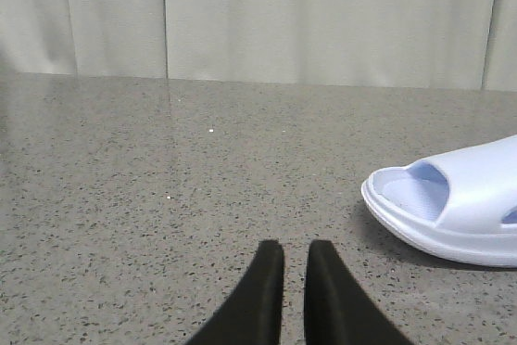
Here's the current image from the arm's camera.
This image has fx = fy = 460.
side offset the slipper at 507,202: 12 centimeters right
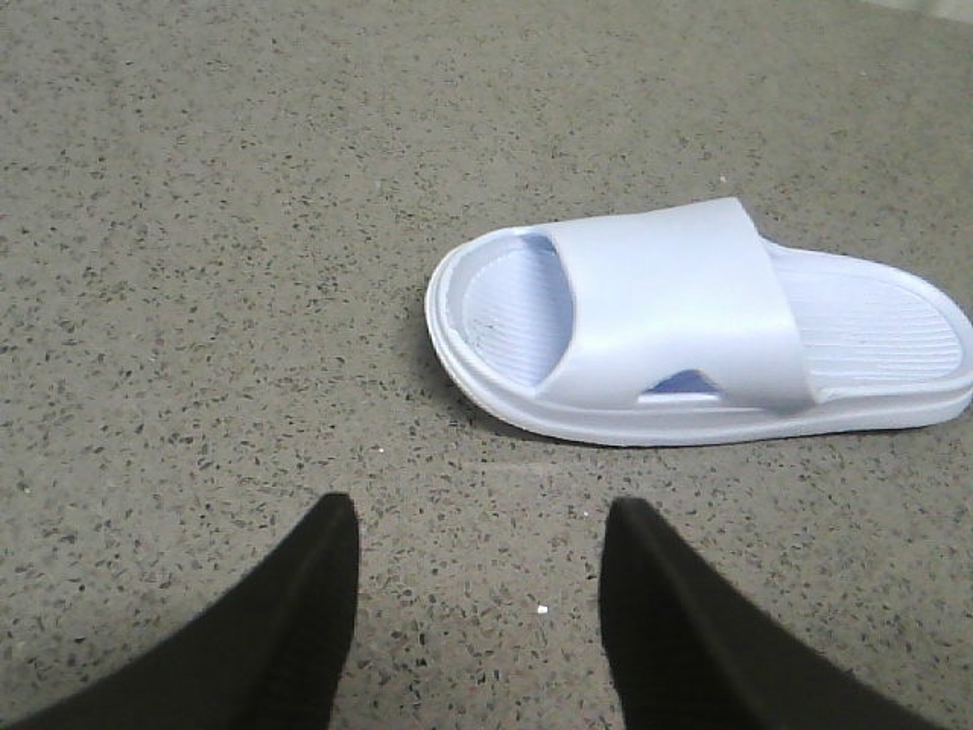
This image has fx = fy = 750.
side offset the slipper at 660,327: 6 centimeters right
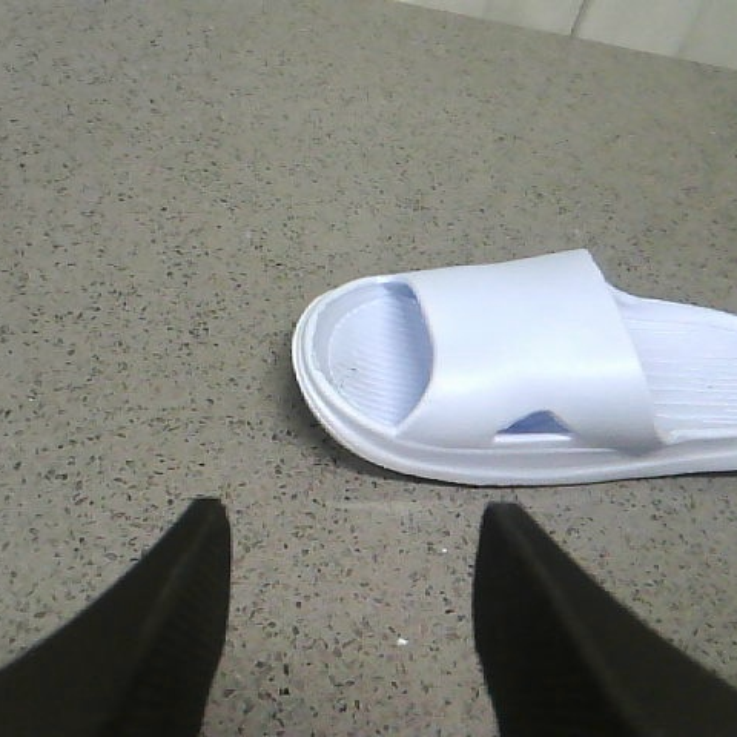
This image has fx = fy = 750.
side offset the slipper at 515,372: 6 centimeters right
